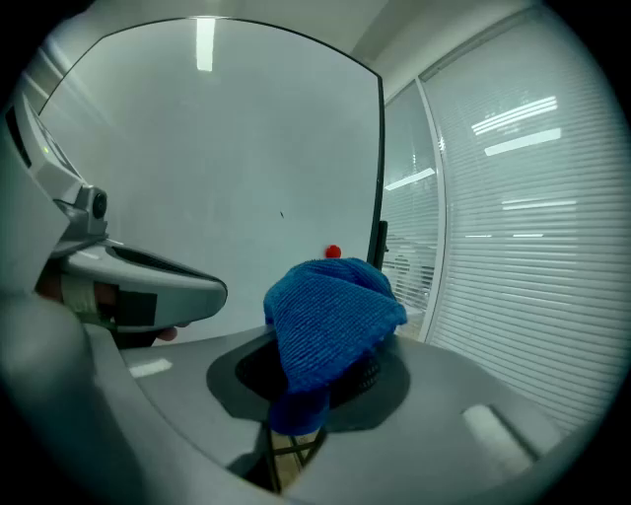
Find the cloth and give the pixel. (x=330, y=307)
